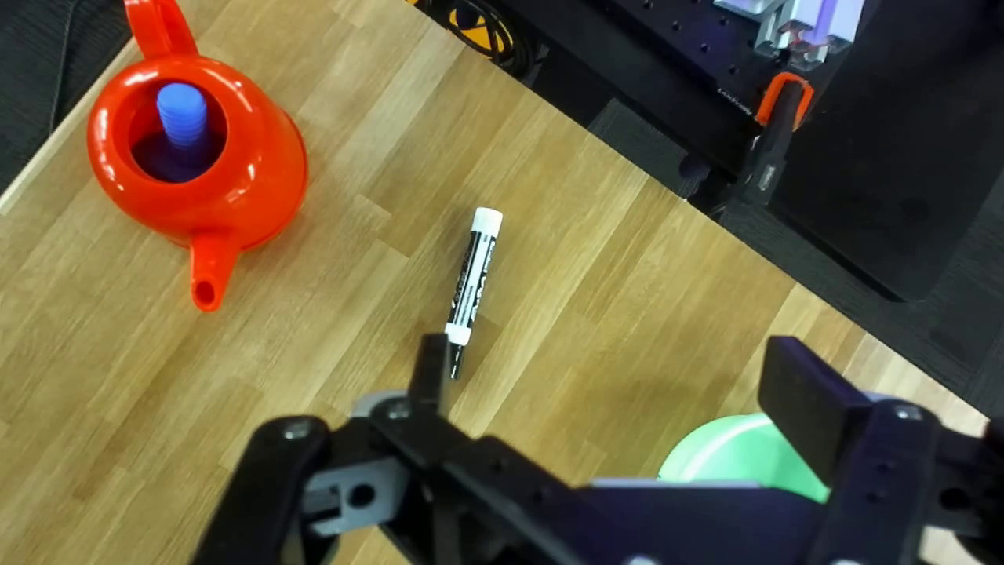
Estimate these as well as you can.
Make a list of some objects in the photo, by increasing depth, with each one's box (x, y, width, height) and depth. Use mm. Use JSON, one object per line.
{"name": "blue plastic object", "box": [156, 83, 53, 73], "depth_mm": 297}
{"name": "red teapot", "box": [87, 0, 220, 312], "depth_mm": 320}
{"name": "black and white marker", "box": [445, 207, 58, 172], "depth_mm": 383}
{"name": "green bowl", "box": [658, 414, 171, 89], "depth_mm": 400}

